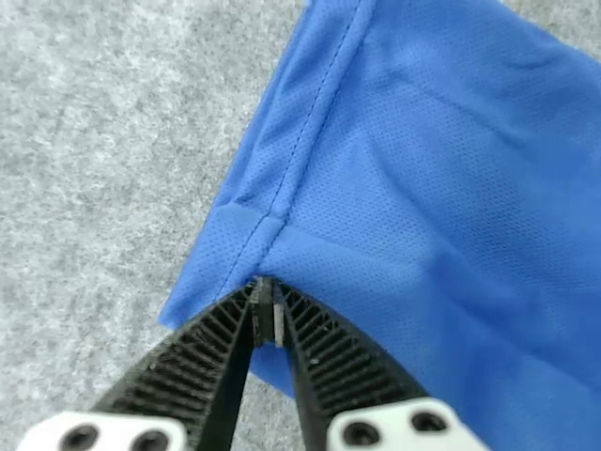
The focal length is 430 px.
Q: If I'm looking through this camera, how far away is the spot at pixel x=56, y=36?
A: 5.5 in
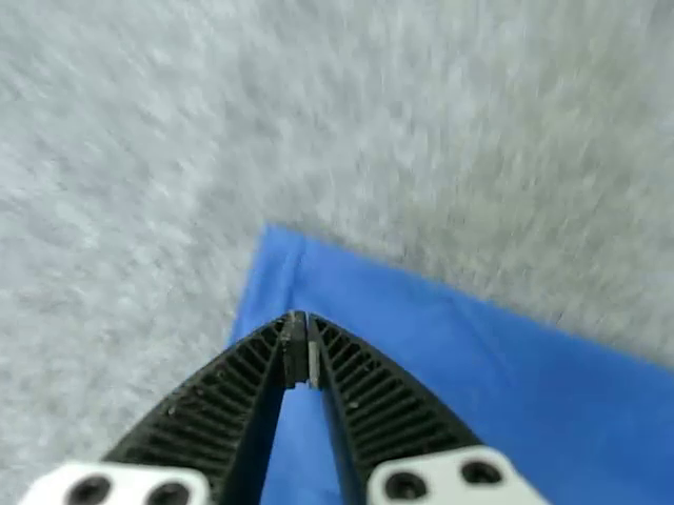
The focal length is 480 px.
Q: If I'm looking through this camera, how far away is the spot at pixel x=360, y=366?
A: 4.0 in
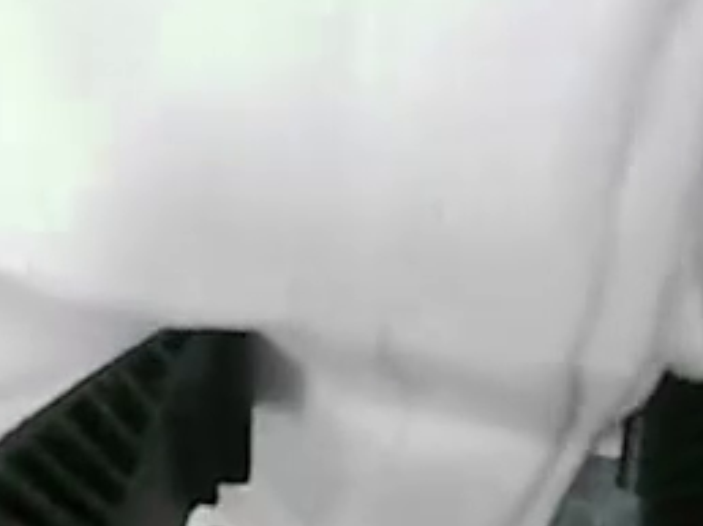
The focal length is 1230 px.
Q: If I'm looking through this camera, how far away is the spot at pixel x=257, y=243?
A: 4.8 in
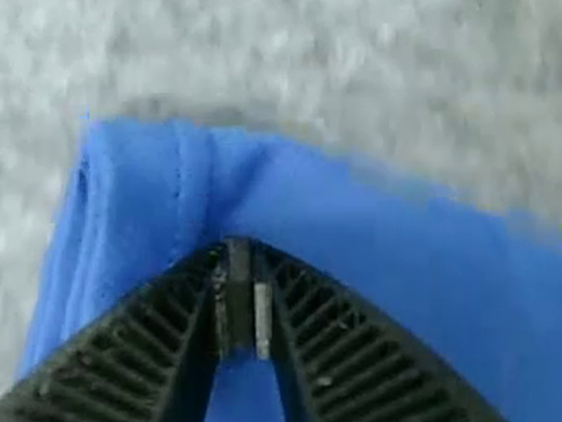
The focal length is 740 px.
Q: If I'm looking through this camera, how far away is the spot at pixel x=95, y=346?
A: 4.0 in
